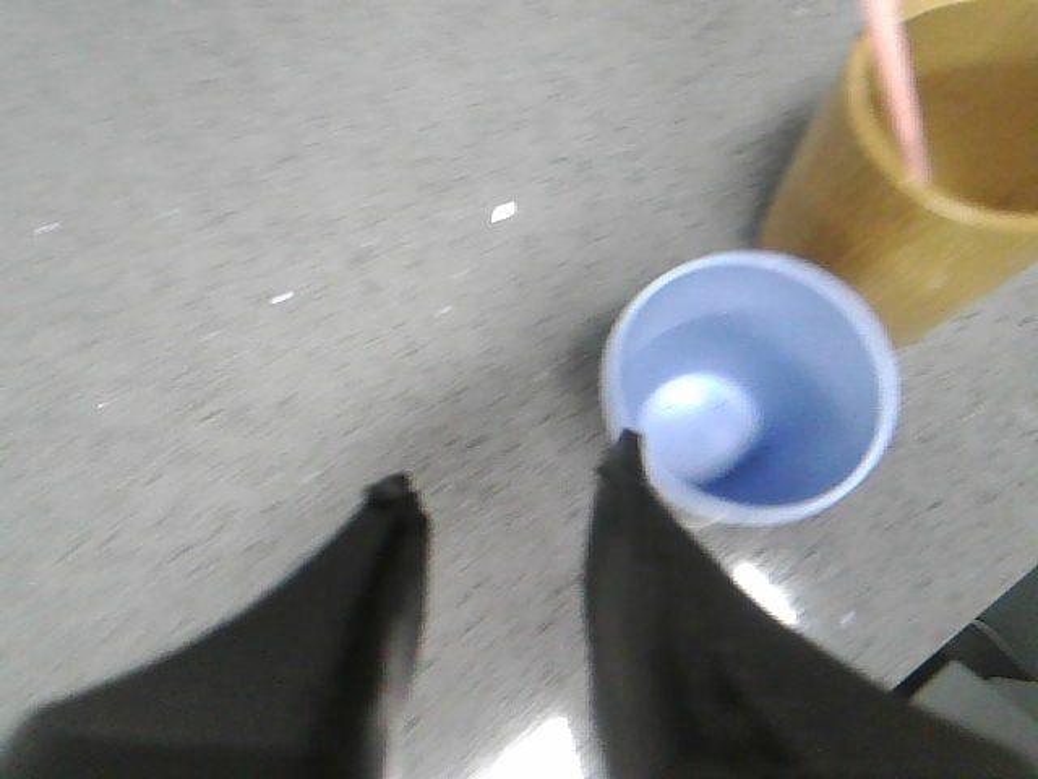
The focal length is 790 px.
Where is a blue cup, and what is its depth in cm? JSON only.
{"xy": [751, 365], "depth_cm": 28.4}
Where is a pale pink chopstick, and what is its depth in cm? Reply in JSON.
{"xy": [887, 36], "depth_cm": 20.5}
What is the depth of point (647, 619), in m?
0.089
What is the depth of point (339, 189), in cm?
36.2
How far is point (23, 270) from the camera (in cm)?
36.6
